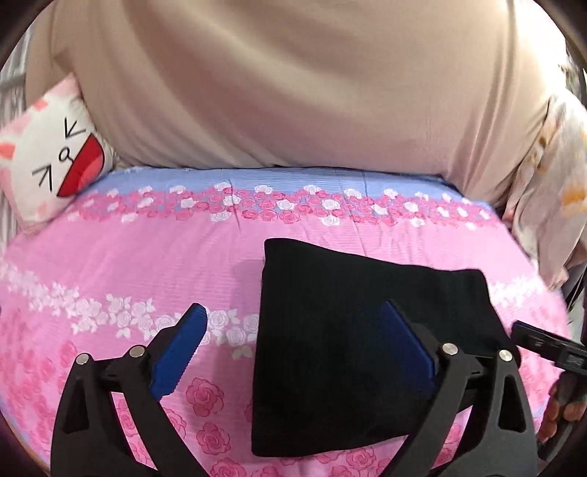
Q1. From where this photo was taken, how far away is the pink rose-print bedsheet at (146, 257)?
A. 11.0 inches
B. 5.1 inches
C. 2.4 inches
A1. A

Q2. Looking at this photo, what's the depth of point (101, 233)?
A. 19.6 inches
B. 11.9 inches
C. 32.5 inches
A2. B

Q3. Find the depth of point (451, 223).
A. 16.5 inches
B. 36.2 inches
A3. A

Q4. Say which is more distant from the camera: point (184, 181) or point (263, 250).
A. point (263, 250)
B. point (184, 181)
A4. B

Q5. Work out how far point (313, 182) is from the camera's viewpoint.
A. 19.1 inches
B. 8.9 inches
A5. A

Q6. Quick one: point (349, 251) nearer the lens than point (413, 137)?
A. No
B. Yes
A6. B

